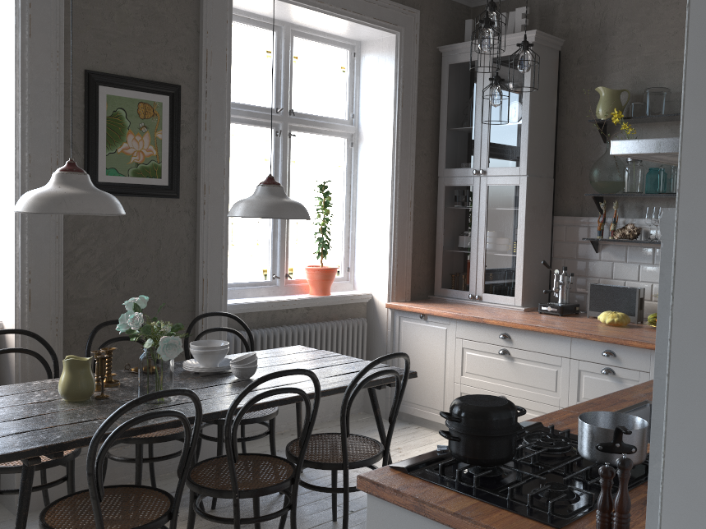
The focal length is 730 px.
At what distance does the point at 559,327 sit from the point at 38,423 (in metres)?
2.83

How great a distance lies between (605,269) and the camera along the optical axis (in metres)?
4.85

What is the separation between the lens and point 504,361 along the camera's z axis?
4.52m

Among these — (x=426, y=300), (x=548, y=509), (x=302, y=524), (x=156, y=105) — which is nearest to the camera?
(x=548, y=509)

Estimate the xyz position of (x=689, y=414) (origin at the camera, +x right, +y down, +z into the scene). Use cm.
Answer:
(54, 24, 113)

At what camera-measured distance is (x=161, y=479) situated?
4079 millimetres

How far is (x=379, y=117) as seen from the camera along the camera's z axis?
5292mm

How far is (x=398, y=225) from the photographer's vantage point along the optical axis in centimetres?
526

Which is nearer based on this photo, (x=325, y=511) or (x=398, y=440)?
(x=325, y=511)

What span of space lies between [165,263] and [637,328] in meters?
2.77

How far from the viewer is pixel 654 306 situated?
4.61 metres

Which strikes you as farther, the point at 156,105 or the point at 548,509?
the point at 156,105

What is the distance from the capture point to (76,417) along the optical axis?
269 centimetres

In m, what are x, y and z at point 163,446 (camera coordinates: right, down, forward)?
(-1.05, 1.01, 4.13)

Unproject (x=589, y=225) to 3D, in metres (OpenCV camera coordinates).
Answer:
(1.64, -0.27, 4.94)

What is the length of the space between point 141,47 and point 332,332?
2246 millimetres

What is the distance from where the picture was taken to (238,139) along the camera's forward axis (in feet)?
29.5

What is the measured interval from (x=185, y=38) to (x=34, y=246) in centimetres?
139

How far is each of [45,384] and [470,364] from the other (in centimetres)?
258

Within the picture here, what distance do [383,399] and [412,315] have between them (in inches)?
27.2

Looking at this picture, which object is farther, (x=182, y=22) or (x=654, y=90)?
(x=654, y=90)

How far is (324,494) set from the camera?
12.7ft

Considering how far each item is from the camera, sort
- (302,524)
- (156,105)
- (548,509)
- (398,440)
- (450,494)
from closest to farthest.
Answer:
1. (548,509)
2. (450,494)
3. (302,524)
4. (156,105)
5. (398,440)
